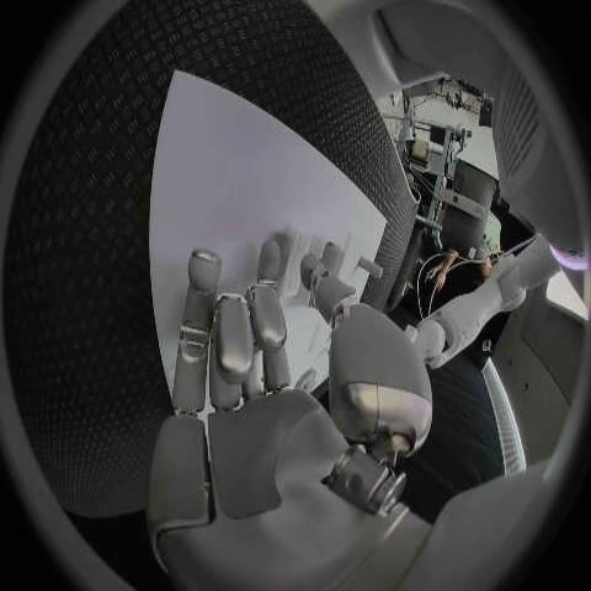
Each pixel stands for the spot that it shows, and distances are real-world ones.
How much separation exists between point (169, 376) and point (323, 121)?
0.24 m

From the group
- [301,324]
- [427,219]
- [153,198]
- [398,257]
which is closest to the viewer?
[153,198]

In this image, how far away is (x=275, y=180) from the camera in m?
0.12

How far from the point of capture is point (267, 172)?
0.11 meters

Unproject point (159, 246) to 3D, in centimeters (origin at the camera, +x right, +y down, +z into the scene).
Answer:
(-8.6, -2.5, 8.5)

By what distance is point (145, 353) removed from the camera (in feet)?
0.33

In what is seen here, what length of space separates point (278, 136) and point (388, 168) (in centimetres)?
25.2

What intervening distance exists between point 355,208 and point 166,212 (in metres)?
0.22

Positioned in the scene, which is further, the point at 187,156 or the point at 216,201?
the point at 216,201

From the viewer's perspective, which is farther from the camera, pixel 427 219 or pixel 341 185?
pixel 427 219

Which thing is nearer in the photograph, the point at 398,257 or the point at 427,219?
the point at 398,257

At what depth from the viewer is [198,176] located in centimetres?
8.5

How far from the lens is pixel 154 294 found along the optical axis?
0.306 ft

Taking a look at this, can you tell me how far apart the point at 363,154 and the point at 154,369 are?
12.18 inches

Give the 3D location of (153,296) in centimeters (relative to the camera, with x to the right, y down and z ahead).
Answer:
(-9.8, 0.1, 9.3)

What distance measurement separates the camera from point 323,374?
16.44 inches

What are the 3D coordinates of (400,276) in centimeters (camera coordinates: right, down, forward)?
(93.2, -12.0, 121.5)

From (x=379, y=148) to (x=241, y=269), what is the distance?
258 mm

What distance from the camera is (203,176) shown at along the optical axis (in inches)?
3.43

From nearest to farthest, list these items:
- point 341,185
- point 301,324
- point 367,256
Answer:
1. point 341,185
2. point 301,324
3. point 367,256

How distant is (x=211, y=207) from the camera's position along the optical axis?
0.324 ft

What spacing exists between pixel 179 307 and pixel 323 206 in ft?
0.52

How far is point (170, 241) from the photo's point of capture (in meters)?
0.09
